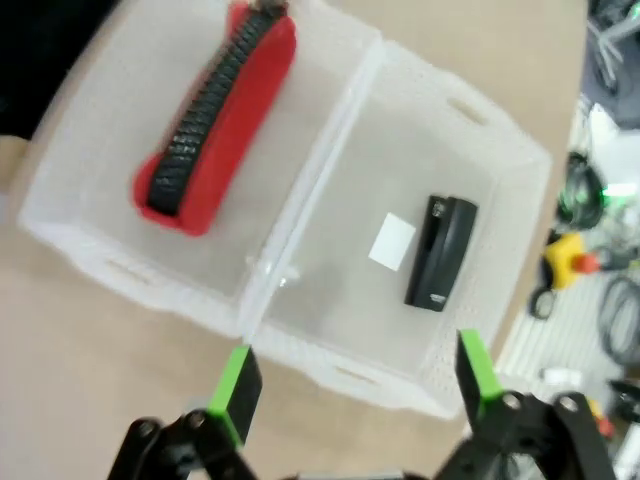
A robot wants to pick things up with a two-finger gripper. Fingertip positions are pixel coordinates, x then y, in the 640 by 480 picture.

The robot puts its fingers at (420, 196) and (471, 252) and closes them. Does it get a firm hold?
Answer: Yes

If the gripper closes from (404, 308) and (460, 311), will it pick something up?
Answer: No

